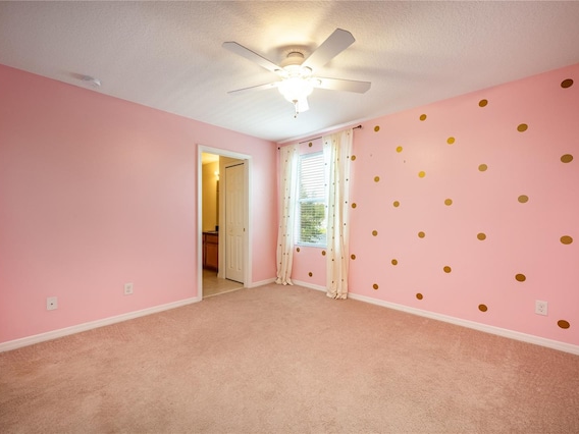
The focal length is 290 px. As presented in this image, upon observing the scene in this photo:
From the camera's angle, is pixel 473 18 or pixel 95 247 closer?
pixel 473 18

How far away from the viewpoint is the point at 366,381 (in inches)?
77.0

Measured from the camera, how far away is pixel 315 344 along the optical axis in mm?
2512

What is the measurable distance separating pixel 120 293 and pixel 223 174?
2.62 m

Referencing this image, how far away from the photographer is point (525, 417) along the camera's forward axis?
5.21ft

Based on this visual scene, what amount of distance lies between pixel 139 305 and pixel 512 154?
4.10m

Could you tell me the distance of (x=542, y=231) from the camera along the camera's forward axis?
243 centimetres

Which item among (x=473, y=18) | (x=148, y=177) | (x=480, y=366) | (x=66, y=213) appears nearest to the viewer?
(x=473, y=18)

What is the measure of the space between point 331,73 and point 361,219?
6.21 ft

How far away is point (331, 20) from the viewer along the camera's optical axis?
5.95ft

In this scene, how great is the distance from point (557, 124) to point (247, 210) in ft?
12.0

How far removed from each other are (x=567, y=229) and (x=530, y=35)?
1560mm

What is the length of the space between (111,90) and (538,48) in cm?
367

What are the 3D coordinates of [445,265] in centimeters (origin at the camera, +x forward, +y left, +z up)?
(301, -168, -52)

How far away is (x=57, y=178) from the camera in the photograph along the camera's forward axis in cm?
270

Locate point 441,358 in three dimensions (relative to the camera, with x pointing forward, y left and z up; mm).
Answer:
(2258, -1224, -1131)

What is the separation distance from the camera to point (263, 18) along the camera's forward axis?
5.93ft

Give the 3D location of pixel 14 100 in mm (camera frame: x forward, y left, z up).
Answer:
(2484, 2314, 985)

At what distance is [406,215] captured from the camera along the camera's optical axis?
3.32 meters

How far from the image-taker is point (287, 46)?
2.07 metres

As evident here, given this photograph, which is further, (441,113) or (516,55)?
(441,113)

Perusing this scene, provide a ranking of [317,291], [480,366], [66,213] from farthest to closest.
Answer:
1. [317,291]
2. [66,213]
3. [480,366]

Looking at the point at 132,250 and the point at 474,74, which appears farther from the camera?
the point at 132,250
